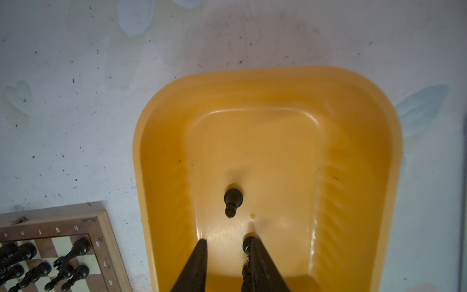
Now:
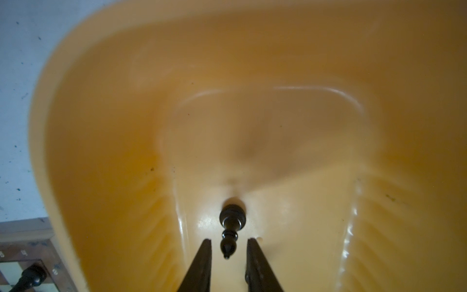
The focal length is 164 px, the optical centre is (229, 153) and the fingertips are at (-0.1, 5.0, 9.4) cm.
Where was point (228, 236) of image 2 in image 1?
[230, 206]
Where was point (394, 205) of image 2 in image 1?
[338, 183]
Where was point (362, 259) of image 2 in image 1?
[326, 227]
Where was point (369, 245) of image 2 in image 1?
[329, 215]
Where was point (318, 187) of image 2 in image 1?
[292, 175]
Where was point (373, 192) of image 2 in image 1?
[327, 176]
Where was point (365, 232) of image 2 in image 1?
[326, 206]
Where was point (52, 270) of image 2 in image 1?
[95, 242]
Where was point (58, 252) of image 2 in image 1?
[102, 227]
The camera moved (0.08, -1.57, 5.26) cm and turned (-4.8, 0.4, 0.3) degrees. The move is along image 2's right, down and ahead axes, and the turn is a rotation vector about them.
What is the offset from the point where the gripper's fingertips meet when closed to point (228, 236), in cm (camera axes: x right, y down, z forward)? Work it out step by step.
Match in image 1: (230, 206)
Lens distortion: small
Corrected for the turn = (230, 206) rotated by (4.8, -0.4, -0.3) degrees = (229, 191)
Disparity in y = 191 − 236 = -45 px
Pixels from centre = 191 − 153 = 38 px
Depth = (focal length × move down − pixels from centre × move ahead) ÷ disparity = (164 × (-1.57) − 38 × 5.26) ÷ (-45) = (-257.48 − 199.88) ÷ (-45) = -457.36 ÷ (-45) = 10.2 cm
Right of the camera ≈ 0.0 cm
Down from the camera ≈ 4.8 cm
Offset = (right, down, depth) − fingertips = (0.0, 4.8, 10.2) − (-0.1, 5.0, 9.4) = (0.1, -0.2, 0.8) cm
Between the fingers? maybe
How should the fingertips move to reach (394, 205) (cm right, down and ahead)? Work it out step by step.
Match in image 1: (338, 183)
Lens distortion: small
Corrected for the turn = (338, 183) rotated by (4.8, -0.4, -0.3) degrees = (335, 168)
Disparity in x = 335 − 394 = -59 px
Pixels from centre = 335 − 229 = 106 px
Depth = (focal length × move right − pixels from centre × move ahead) ÷ disparity = (164 × 0.08 − 106 × 5.26) ÷ (-59) = (13.12 − 557.56) ÷ (-59) = -544.44 ÷ (-59) = 9.2 cm
Right of the camera ≈ 9.4 cm
Down from the camera ≈ 2.7 cm
Offset = (right, down, depth) − fingertips = (9.4, 2.7, 9.2) − (-0.1, 5.0, 9.4) = (9.5, -2.3, -0.2) cm
Between the fingers? no
